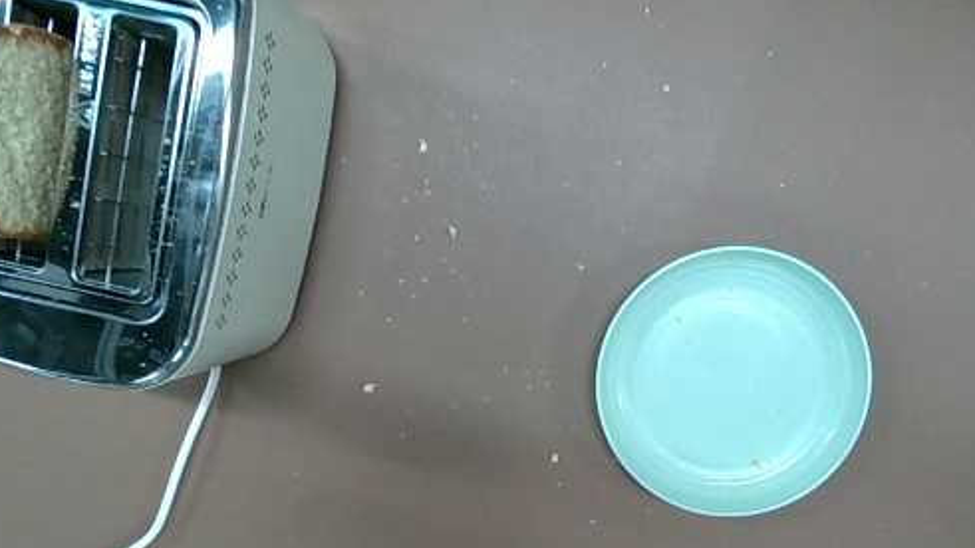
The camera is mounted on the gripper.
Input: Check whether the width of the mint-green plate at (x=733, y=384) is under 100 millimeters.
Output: nope
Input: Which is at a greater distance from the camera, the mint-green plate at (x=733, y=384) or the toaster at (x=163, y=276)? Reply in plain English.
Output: It would be the mint-green plate.
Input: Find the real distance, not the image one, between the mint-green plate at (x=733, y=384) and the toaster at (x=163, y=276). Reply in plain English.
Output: It comes to 390 millimeters.
